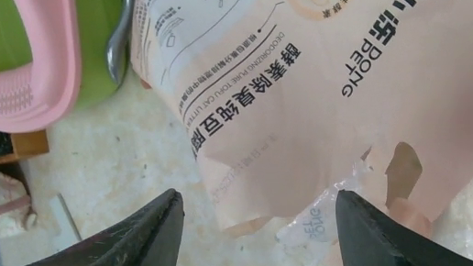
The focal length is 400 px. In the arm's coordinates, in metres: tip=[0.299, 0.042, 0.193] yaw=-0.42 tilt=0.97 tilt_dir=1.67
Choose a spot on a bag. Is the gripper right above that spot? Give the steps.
Bag: at (360, 38)
Spot straight below the gripper: (360, 168)
Error right in the picture ≈ 0.000 m
Error up in the picture ≈ 0.072 m
Picture right, in the arm's axes = (cos(yaw), sin(yaw)) = (cos(-0.42), sin(-0.42)) = (0.913, -0.408)
Picture up, in the arm's axes = (-sin(yaw), cos(yaw)) = (0.408, 0.913)
Move = error right × picture right + error up × picture up = 0.000 × (0.913, -0.408) + 0.072 × (0.408, 0.913) = (0.029, 0.066) m
New position = tip + move = (0.299, 0.042) + (0.029, 0.066) = (0.328, 0.108) m
Length of the move = √(0.029² + 0.066²) = 0.072 m
Lined up (within 0.02 m)? 0.072 ≥ 0.02, so no
